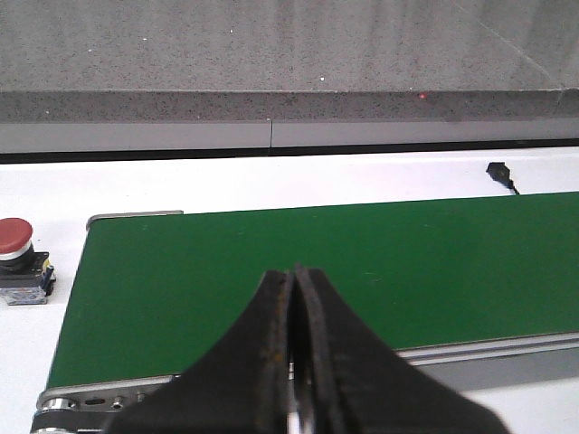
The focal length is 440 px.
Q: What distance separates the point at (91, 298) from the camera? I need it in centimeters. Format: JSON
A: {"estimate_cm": 32.2}
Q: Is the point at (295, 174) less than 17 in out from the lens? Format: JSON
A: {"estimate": false}
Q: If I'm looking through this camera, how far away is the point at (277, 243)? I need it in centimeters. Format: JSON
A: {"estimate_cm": 37.4}
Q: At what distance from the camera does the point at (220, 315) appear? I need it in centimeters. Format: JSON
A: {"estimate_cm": 31.8}
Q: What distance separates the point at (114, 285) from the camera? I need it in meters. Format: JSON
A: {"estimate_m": 0.333}
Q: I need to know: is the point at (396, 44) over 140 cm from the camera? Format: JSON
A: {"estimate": false}
